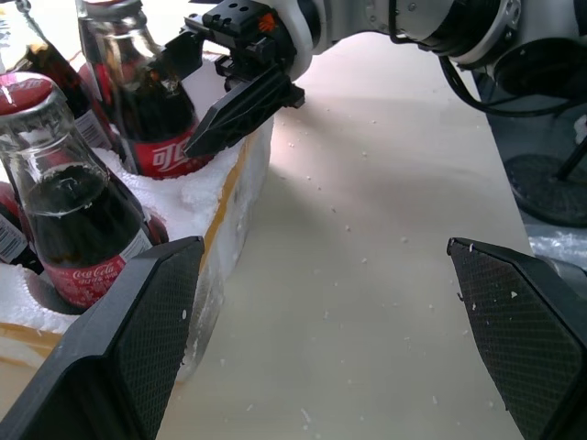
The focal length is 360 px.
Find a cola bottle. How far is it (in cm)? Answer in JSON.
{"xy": [151, 112], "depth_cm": 19.4}
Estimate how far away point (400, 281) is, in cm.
27.5
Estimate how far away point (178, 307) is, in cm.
8.2
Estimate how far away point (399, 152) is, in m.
0.378
